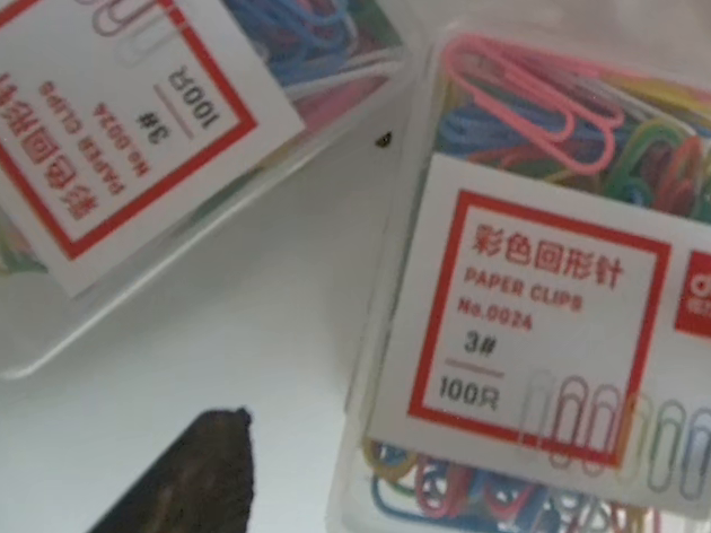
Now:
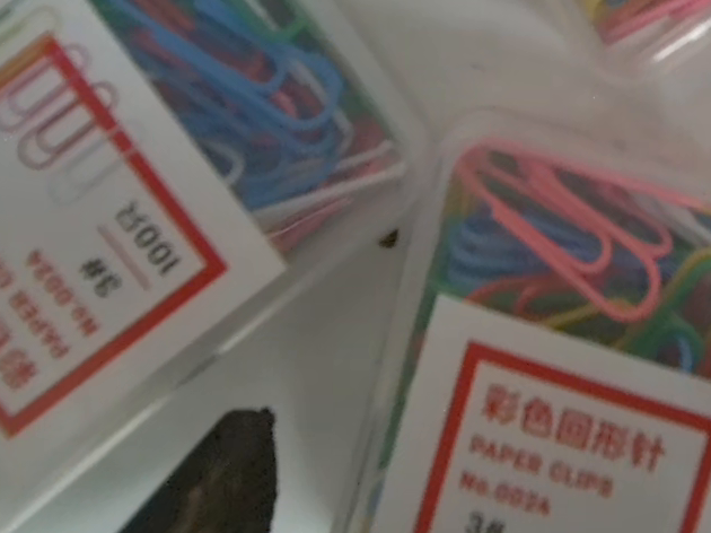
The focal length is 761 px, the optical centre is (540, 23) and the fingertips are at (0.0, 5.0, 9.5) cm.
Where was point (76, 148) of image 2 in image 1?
[139, 20]
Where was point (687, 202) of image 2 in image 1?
[635, 78]
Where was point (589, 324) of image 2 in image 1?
[560, 180]
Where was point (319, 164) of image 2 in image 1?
[331, 60]
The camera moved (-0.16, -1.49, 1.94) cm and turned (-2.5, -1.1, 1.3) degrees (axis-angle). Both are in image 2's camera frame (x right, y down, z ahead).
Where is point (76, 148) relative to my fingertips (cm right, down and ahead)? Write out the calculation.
Match in image 1: (139, 20)
Lens distortion: small
With the camera's turn undone = (139, 20) rotated by (2.5, 1.1, -1.3) degrees = (157, -4)
Disparity in y = -4 - 148 = -152 px
Pixels from centre = -4 - 23 = -27 px
Depth = (focal length * move down - pixels from centre * move ahead) / disparity = (761 * (-1.49) - (-27) * 1.94) / (-152) = (-1133.89 - (-52.38)) / (-152) = -1081.51 / (-152) = 7.1 cm
Right of the camera = (x - centre x) * depth / focal length = (76 - 540) * 7.1 / 761 = -4.3 cm
Down from the camera = (y - centre y) * depth / focal length = (148 - 23) * 7.1 / 761 = 1.2 cm
Offset = (right, down, depth) - fingertips = (-4.3, 1.2, 7.1) - (0.0, 5.0, 9.5) = (-4.3, -3.8, -2.4) cm
If I closed now, would that point be between the fingertips? no
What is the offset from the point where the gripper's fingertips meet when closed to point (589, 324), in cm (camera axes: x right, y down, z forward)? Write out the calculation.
Match in image 1: (560, 180)
Lens distortion: small
With the camera's turn undone = (560, 180) rotated by (2.5, 1.1, -1.3) degrees = (578, 145)
Disparity in y = 145 - 324 = -179 px
Pixels from centre = 145 - 23 = 122 px
Depth = (focal length * move down - pixels from centre * move ahead) / disparity = (761 * (-1.49) - 122 * 1.94) / (-179) = (-1133.89 - 236.68) / (-179) = -1370.57 / (-179) = 7.7 cm
Right of the camera ~ 0.5 cm
Down from the camera ~ 2.8 cm
Offset = (right, down, depth) - fingertips = (0.5, 2.8, 7.7) - (0.0, 5.0, 9.5) = (0.5, -2.2, -1.8) cm
If I closed now, would that point be between the fingertips? no
